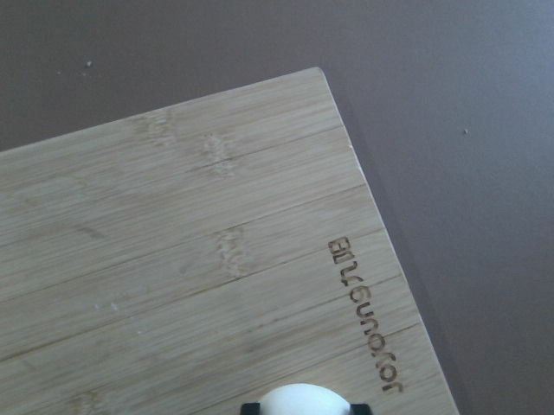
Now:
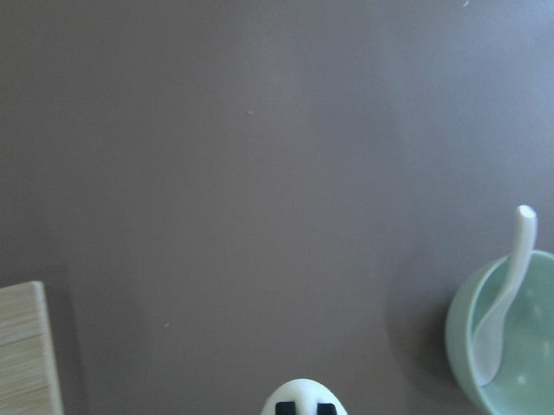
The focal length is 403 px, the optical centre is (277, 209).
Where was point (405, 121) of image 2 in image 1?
out of view
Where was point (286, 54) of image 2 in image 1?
out of view
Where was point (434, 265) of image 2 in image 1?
out of view
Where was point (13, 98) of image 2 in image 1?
out of view
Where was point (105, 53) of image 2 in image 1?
out of view
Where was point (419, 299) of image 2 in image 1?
out of view
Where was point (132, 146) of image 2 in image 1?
out of view
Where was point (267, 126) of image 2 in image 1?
out of view
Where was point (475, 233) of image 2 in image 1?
out of view
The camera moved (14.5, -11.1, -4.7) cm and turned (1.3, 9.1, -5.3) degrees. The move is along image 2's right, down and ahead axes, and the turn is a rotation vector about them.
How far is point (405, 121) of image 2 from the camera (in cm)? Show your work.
Match in image 1: out of view, so can't triangulate
Estimated depth: about 37.5 cm
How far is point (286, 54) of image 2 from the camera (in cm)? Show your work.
Match in image 1: out of view, so can't triangulate
Estimated depth: about 35.3 cm
